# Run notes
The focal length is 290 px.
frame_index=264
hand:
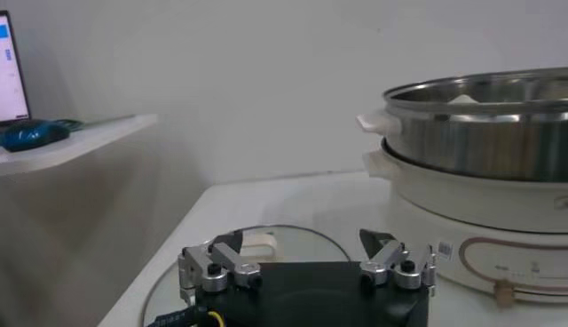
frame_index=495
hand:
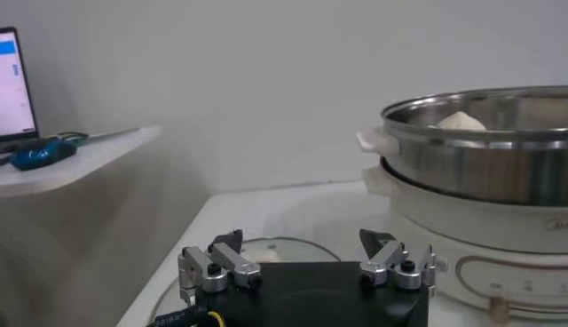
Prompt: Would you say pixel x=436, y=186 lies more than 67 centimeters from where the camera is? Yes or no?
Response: No

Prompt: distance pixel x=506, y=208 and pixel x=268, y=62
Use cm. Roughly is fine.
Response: 54

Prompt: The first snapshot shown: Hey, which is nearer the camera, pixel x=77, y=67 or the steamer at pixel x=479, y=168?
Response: steamer at pixel x=479, y=168

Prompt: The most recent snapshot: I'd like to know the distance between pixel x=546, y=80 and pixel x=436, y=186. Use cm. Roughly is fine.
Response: 57

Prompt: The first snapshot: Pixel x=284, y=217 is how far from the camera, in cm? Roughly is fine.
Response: 56

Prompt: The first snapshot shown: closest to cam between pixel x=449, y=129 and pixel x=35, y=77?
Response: pixel x=449, y=129

